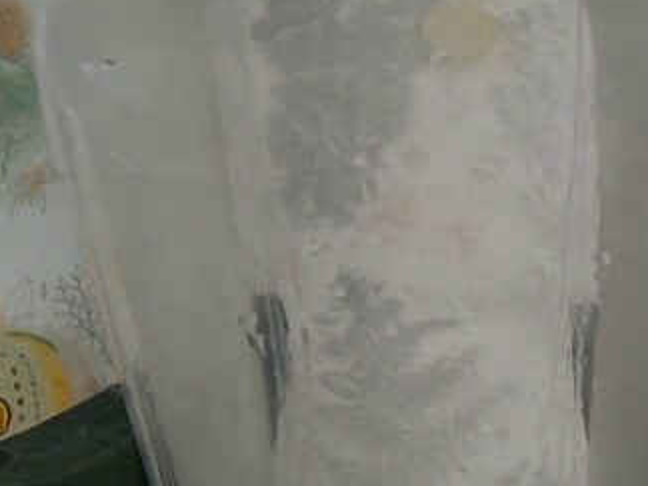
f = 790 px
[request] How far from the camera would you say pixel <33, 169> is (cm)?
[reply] 39 cm
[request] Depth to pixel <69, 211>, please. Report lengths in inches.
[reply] 15 in
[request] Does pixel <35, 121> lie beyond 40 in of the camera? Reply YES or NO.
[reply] NO
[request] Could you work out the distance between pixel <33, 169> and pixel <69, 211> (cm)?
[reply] 3 cm
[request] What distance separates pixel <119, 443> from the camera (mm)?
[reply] 82 mm
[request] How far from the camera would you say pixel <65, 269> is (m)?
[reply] 0.39 m
